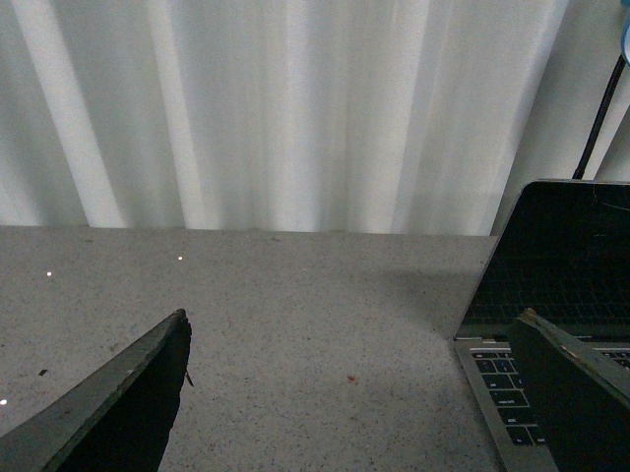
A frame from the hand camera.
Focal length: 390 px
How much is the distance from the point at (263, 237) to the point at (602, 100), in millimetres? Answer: 496 millimetres
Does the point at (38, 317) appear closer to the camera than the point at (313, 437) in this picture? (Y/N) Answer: N
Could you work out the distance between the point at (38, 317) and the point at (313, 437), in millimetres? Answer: 346 millimetres
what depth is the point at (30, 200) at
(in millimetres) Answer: 614 millimetres
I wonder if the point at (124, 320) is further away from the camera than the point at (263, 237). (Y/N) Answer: N
